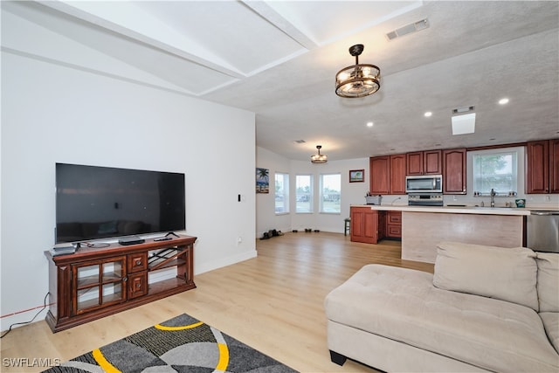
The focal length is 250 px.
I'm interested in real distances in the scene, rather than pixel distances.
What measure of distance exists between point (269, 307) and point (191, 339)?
91 centimetres

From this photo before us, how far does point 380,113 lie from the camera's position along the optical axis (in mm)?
4613

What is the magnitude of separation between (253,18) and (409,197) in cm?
637

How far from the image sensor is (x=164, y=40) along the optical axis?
101 inches

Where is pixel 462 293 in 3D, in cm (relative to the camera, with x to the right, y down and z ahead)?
(145, 84, 201)

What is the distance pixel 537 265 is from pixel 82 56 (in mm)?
4743

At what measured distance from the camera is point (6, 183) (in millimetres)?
2465

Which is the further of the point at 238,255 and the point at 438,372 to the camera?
the point at 238,255

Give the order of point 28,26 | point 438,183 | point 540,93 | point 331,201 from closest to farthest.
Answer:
point 28,26, point 540,93, point 438,183, point 331,201

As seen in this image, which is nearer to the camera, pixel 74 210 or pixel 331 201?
pixel 74 210

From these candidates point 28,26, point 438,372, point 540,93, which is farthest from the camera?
point 540,93

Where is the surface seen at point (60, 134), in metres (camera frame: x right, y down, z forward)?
(-2.40, -0.57, 2.79)

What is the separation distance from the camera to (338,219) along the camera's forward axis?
27.9ft

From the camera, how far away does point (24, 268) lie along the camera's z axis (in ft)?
8.41

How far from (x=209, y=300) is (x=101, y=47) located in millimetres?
3196

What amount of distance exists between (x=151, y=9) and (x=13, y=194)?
7.38 feet

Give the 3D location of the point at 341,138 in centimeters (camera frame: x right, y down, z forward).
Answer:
(149, -116, 613)

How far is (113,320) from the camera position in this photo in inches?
101

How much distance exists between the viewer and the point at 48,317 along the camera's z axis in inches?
101

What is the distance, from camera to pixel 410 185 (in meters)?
7.09

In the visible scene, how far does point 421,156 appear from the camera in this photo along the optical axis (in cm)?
704

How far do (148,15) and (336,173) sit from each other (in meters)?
7.09

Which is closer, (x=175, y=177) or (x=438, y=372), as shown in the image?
(x=438, y=372)
